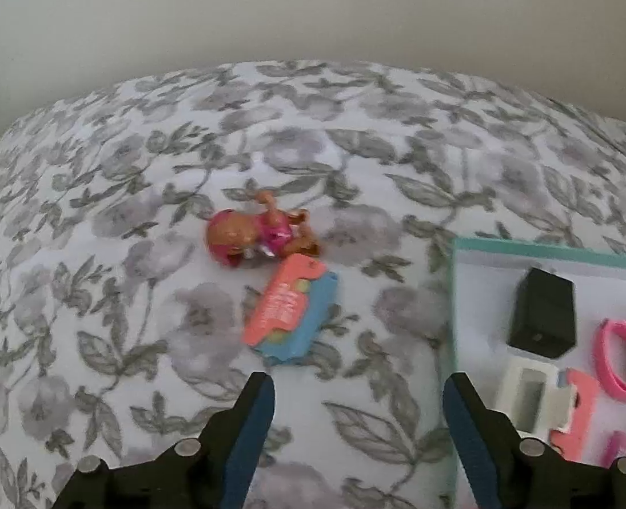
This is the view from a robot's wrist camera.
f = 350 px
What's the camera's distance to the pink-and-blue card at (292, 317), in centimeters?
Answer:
Estimated at 21.1 cm.
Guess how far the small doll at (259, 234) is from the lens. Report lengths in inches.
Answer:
9.5 in.
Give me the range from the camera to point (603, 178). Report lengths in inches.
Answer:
11.1 in or so.
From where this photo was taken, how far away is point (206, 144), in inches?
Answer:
I'd say 13.4 in.
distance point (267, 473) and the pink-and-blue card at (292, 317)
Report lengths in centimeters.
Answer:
Just about 9.8 cm.
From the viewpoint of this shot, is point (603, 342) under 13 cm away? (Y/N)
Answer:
N
